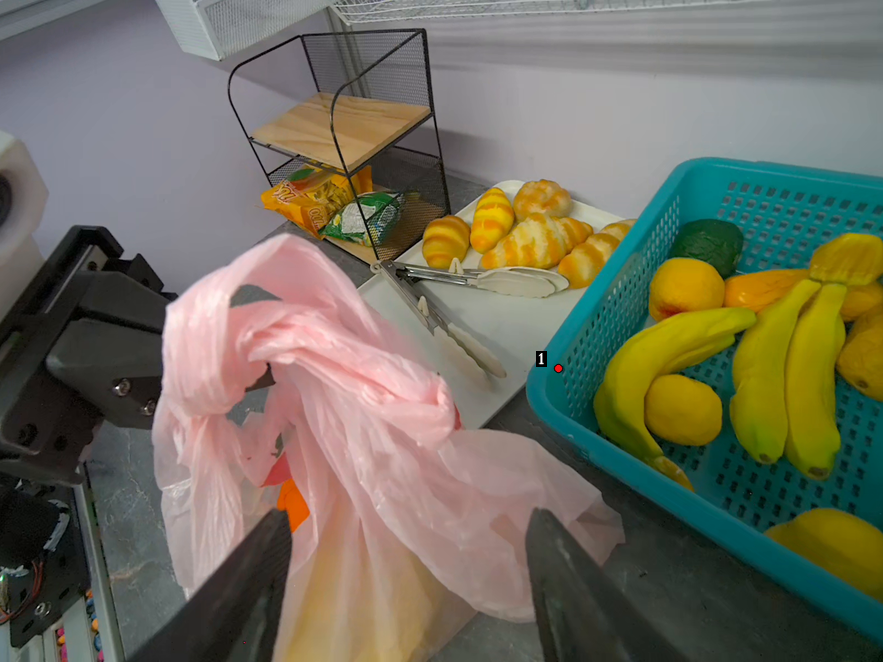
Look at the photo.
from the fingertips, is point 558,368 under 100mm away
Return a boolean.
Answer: false
